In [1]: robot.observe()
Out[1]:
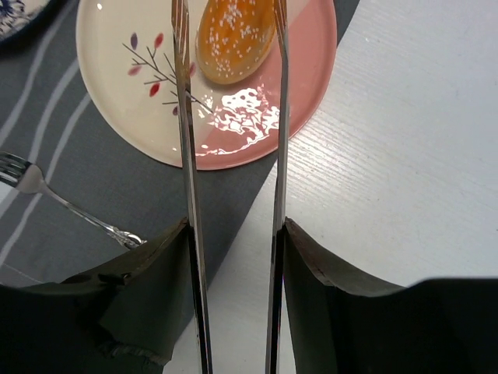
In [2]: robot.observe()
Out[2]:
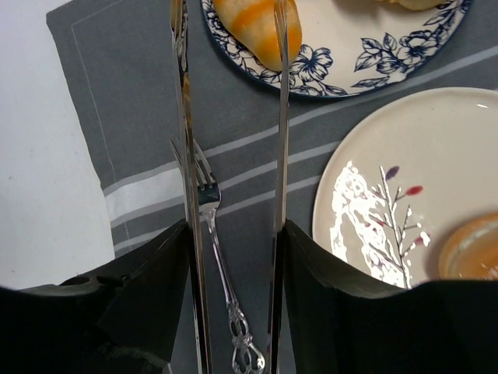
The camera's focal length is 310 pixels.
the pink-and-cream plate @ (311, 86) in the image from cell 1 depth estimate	25 centimeters
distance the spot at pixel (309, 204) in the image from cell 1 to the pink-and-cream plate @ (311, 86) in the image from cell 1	10 centimeters
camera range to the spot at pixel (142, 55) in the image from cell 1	25 centimeters
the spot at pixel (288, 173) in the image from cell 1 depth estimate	26 centimeters
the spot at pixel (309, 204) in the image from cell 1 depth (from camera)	26 centimeters
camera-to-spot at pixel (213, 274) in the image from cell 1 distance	27 centimeters
